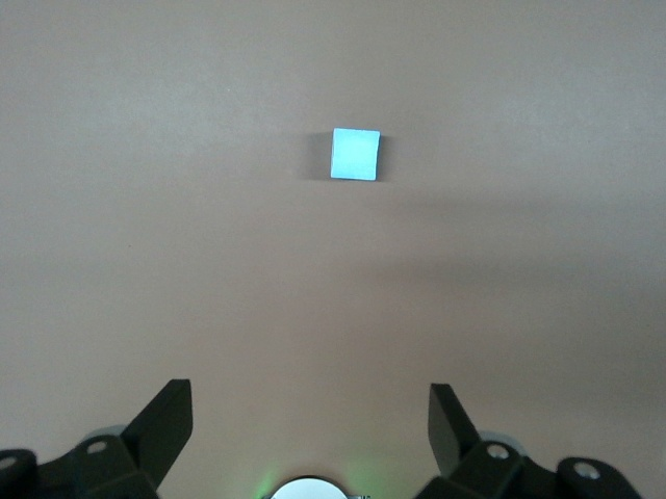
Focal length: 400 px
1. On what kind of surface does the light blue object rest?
It rests on a plain, flat, greyish-beige surface.
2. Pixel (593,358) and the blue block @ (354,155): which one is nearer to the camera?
The blue block @ (354,155).
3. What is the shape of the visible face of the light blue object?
Roughly square
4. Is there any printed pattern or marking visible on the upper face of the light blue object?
No, its upper face appears to be a uniform colour without any visible pattern or marking.
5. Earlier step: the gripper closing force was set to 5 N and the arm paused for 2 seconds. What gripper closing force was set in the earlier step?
5 N
